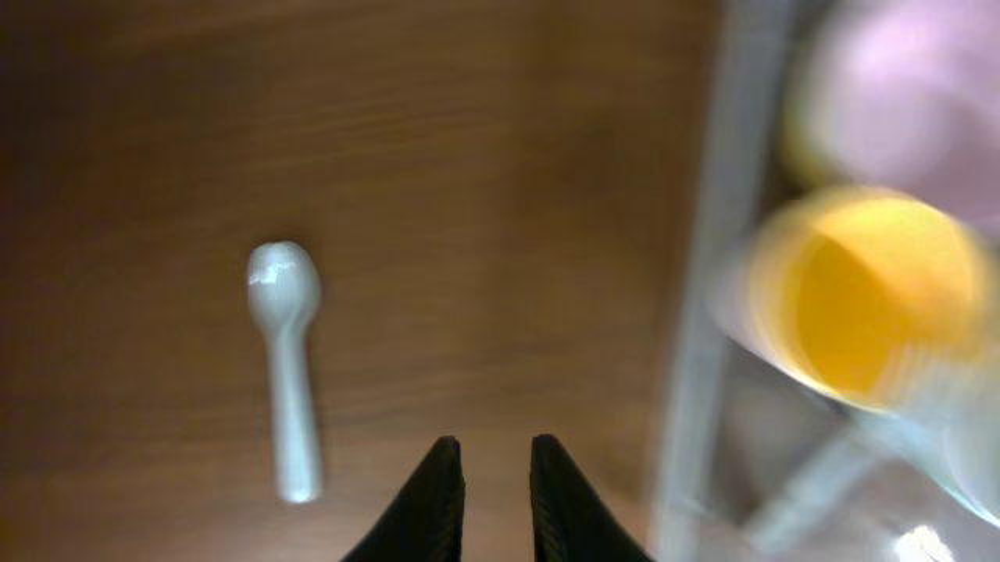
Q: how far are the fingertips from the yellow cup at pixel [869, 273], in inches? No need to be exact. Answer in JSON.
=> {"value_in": 7}
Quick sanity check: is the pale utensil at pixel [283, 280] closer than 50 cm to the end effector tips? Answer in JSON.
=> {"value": true}
